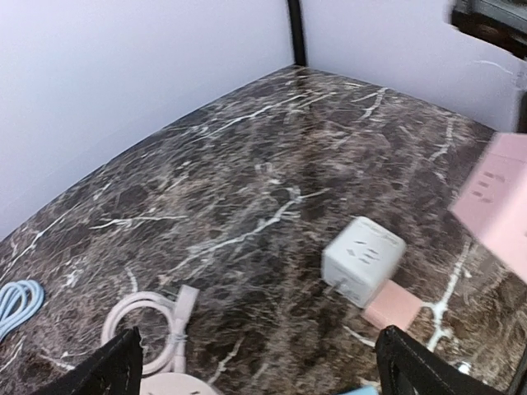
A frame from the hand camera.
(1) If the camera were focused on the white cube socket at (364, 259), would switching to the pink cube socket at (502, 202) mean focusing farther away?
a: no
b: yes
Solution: a
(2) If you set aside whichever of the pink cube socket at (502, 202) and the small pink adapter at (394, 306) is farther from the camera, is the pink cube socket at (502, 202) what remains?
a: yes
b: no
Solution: a
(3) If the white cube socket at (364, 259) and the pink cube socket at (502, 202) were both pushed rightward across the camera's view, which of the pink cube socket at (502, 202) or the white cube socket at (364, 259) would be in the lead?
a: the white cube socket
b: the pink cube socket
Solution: b
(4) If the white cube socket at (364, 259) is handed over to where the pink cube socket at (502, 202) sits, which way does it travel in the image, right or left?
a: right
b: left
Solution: a
